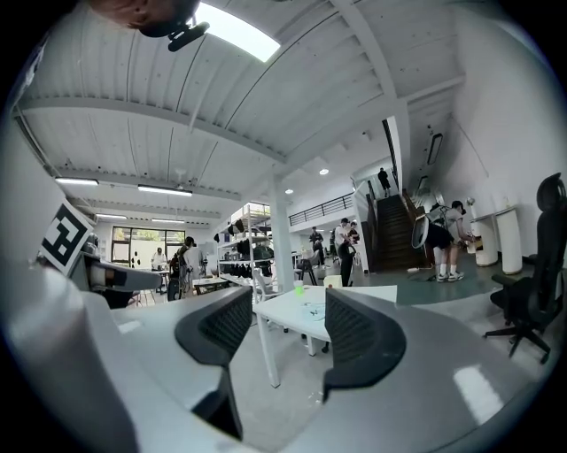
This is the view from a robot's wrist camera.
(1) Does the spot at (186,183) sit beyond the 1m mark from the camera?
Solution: Yep.
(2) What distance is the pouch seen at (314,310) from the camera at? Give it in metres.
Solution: 0.55m.
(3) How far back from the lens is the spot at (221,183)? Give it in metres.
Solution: 2.96m.
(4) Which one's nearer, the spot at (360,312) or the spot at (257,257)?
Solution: The spot at (360,312).
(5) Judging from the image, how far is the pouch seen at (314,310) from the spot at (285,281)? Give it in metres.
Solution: 1.69m.
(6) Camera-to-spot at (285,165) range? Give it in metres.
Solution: 2.35m.
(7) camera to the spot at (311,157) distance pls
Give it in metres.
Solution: 2.09m.
